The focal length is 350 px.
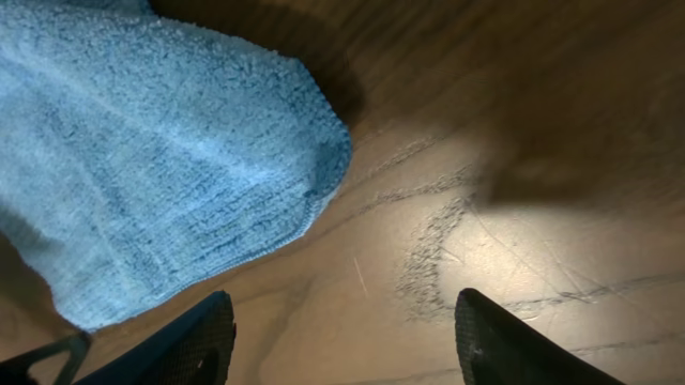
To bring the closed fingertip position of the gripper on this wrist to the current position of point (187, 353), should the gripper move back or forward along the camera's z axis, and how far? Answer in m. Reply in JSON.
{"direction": "back", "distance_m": 0.021}

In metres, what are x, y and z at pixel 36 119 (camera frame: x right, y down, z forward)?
(-0.160, -0.038, 0.181)

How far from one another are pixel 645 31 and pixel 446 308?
103 millimetres

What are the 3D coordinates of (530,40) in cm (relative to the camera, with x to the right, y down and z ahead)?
(5.0, -3.9, 9.0)

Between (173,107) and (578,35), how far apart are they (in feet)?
0.407

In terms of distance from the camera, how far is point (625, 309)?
0.107m

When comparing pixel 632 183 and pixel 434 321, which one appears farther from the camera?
pixel 434 321

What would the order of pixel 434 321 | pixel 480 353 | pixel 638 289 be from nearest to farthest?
pixel 480 353
pixel 638 289
pixel 434 321

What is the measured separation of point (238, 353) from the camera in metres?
0.205

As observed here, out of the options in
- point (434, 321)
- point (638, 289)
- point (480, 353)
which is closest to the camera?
point (480, 353)

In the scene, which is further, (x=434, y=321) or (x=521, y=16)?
(x=434, y=321)

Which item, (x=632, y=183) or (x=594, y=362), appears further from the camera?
(x=594, y=362)

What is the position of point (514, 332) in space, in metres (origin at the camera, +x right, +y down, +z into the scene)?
(0.034, 0.028, 0.067)

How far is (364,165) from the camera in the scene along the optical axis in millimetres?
123

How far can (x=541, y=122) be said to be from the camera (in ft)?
0.316

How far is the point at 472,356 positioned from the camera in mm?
79

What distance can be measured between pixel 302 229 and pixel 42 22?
11.9 cm

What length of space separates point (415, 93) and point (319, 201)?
0.152 ft

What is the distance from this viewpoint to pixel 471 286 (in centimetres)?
12.5

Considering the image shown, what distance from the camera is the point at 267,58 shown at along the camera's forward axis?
0.103 metres

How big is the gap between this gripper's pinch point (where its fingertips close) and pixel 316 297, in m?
0.067

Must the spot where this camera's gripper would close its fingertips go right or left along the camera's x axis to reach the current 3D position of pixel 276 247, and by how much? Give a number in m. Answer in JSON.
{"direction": "left", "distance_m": 0.026}

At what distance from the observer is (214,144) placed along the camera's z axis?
0.125 metres

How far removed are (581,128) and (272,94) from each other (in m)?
0.088

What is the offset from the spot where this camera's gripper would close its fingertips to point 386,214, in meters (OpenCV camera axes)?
(0.018, -0.026, 0.033)

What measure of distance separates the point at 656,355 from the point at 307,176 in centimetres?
12.5

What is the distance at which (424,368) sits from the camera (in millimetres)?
151
